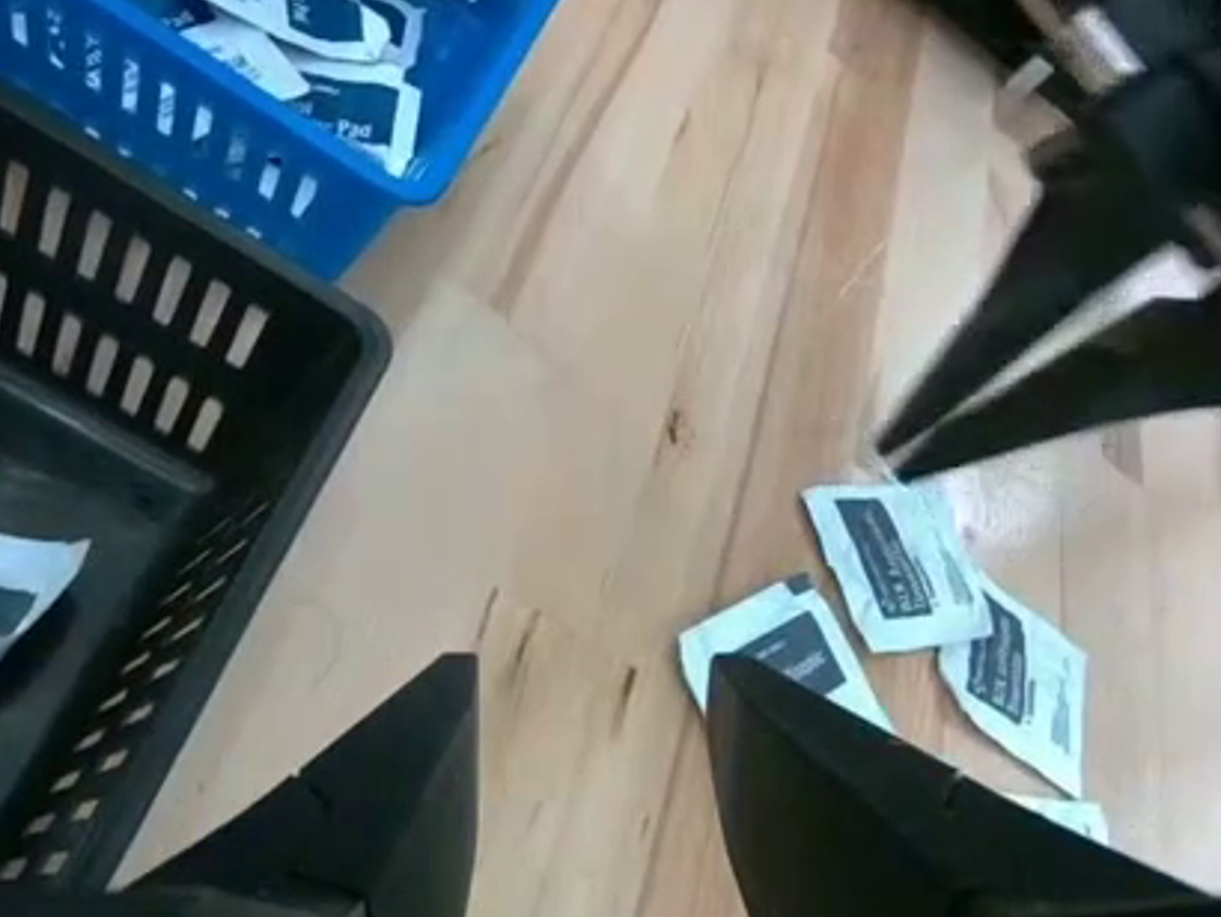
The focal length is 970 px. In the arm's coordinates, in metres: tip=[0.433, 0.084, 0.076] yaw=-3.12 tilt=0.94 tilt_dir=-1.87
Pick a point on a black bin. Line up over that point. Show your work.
Black bin: pixel (64, 320)
Where the gripper would land: (385, 850)
Error right in the image ≈ -0.073 m
Error up in the image ≈ 0.078 m
Image right, in the arm's axes = (cos(yaw), sin(yaw)) = (cos(-3.12), sin(-3.12)) = (-1.000, -0.022)
Image up, in the arm's axes = (-sin(yaw), cos(yaw)) = (0.022, -1.000)
Move = error right × image right + error up × image up = -0.073 × (-1.000, -0.022) + 0.078 × (0.022, -1.000) = (0.075, -0.076) m
Goal = tip + move = (0.433, 0.084) + (0.075, -0.076) = (0.508, 0.008) m
Distance to move = √(0.075² + (-0.076)²) = 0.107 m
Lined up before moving (within 0.02 m)? 0.107 ≥ 0.02, so no
